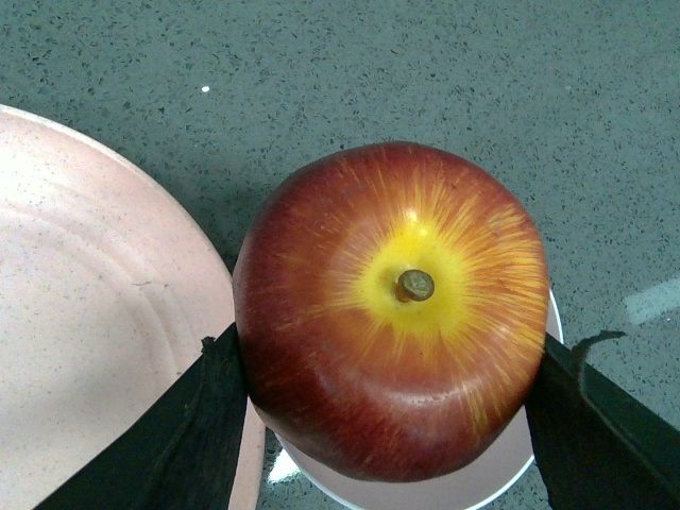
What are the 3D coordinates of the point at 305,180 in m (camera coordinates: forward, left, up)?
(0.090, 0.007, 0.017)

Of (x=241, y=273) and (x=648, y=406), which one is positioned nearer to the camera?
(x=241, y=273)

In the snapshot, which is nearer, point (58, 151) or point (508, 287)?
point (508, 287)

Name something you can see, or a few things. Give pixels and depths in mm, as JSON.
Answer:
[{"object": "apple", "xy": [393, 307], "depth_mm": 82}]

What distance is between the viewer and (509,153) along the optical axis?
0.239 metres

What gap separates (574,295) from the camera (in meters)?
0.229

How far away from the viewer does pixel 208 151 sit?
191 millimetres

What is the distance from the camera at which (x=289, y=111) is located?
20.7 cm

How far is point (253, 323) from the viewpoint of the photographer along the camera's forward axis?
0.276ft

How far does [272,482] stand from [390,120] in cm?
18.0

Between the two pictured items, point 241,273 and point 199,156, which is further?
point 199,156

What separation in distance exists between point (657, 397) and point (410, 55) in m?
0.233

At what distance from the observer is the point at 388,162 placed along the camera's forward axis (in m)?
0.089

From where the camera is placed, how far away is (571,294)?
229mm

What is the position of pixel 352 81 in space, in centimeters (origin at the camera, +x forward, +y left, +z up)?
(22.2, -0.7, 9.5)

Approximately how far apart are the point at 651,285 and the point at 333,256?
24.8 cm

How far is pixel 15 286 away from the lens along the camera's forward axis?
0.506 ft
